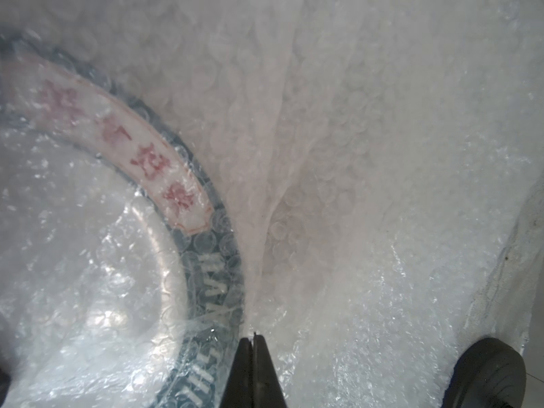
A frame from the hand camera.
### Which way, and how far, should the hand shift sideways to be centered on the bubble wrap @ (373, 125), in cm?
right: 7.4 centimeters

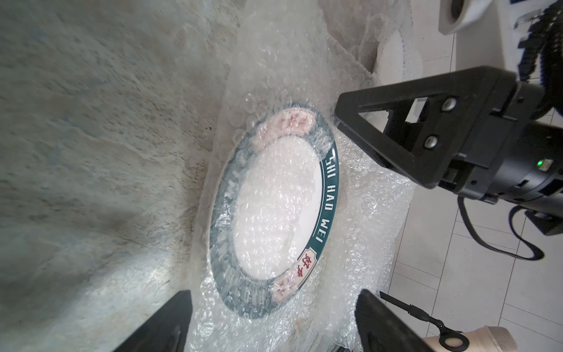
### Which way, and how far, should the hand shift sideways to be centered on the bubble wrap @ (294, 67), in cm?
right: 1.4 centimeters

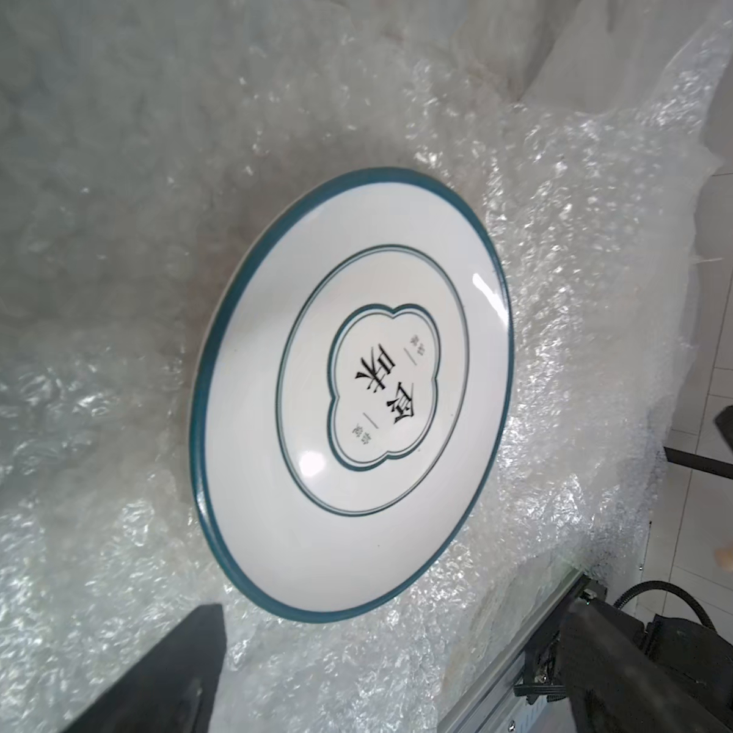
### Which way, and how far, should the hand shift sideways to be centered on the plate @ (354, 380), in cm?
left: 1.9 centimeters

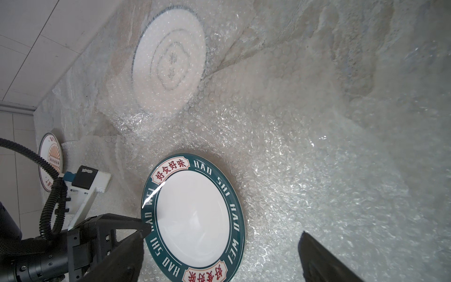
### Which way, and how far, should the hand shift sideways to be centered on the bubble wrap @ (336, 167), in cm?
right: 12.8 centimeters

